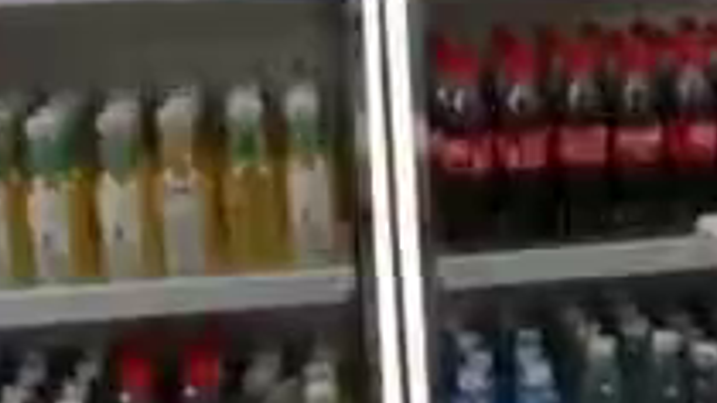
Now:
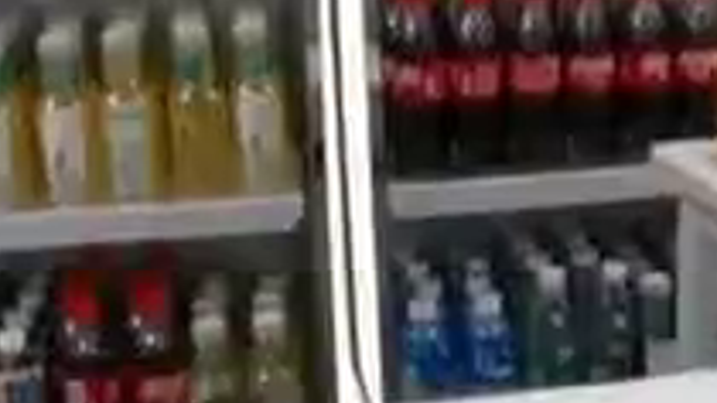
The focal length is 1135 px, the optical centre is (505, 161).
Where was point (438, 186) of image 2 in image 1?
[488, 258]
